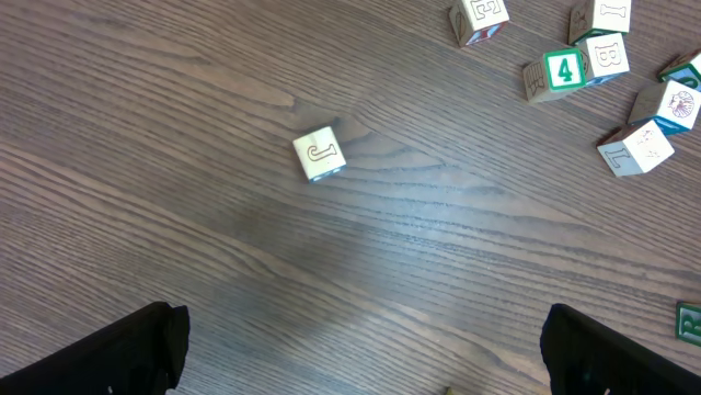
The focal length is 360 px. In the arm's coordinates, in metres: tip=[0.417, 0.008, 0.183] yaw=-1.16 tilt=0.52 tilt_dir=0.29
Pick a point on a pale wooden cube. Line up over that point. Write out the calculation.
Pale wooden cube: pixel (318, 148)
Spot straight below the gripper: (333, 255)
Offset right in the image ≈ -0.012 m
Offset up in the image ≈ 0.080 m
Image right, in the arm's axes = (cos(yaw), sin(yaw)) = (cos(-1.16), sin(-1.16)) = (0.399, -0.917)
Image up, in the arm's axes = (-sin(yaw), cos(yaw)) = (0.917, 0.399)
Move = offset right × image right + offset up × image up = -0.012 × (0.399, -0.917) + 0.080 × (0.917, 0.399) = (0.069, 0.043) m
Goal = tip + move = (0.417, 0.008) + (0.069, 0.043) = (0.486, 0.051) m
Length of the move = √(0.069² + 0.043²) = 0.081 m
Lined up before moving (within 0.02 m)? 0.081 ≥ 0.02, so no
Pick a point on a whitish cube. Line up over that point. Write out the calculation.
Whitish cube: pixel (599, 17)
Spot straight below the gripper: (333, 255)
Offset right in the image ≈ 0.202 m
Offset up in the image ≈ 0.186 m
Image right, in the arm's axes = (cos(yaw), sin(yaw)) = (cos(-1.16), sin(-1.16)) = (0.399, -0.917)
Image up, in the arm's axes = (-sin(yaw), cos(yaw)) = (0.917, 0.399)
Move = offset right × image right + offset up × image up = 0.202 × (0.399, -0.917) + 0.186 × (0.917, 0.399) = (0.251, -0.111) m
Goal = tip + move = (0.417, 0.008) + (0.251, -0.111) = (0.668, -0.103) m
Length of the move = √(0.251² + (-0.111)²) = 0.274 m
Lined up before moving (within 0.02 m)? 0.274 ≥ 0.02, so no
